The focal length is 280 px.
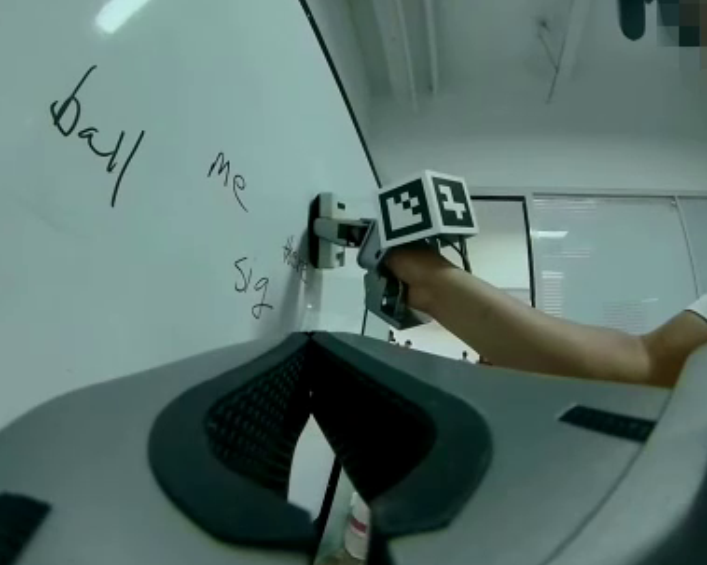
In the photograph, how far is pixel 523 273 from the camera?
250.9 cm

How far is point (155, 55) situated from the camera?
123mm

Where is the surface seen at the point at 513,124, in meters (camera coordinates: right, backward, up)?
(1.345, -1.923, 1.169)

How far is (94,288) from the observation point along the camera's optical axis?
13.0 centimetres

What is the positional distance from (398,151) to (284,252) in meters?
2.079

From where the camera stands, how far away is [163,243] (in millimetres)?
174

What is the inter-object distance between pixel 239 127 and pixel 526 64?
8.956 feet

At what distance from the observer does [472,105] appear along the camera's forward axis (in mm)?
2013

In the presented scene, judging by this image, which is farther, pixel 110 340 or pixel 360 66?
pixel 360 66

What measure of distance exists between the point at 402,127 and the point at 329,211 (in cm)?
215.4

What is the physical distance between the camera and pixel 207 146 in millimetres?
193

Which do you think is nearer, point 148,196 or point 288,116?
point 148,196

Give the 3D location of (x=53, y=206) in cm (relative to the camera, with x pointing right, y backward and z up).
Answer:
(-15.9, -9.6, 2.9)

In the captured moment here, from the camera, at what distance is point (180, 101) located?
155 millimetres

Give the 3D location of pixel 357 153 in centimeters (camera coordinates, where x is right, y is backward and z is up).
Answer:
(1.5, -57.5, 27.8)

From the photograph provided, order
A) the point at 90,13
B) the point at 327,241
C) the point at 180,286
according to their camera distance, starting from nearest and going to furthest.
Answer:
the point at 90,13 → the point at 180,286 → the point at 327,241

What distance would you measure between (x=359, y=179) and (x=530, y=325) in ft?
1.504

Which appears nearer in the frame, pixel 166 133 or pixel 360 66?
pixel 166 133

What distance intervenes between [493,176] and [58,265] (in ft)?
7.576

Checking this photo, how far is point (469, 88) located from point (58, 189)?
2.775 meters

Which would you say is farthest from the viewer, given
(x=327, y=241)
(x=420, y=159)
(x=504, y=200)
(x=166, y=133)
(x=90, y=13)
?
(x=420, y=159)

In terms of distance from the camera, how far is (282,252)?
33.5 centimetres

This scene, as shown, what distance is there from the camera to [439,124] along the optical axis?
6.775 feet
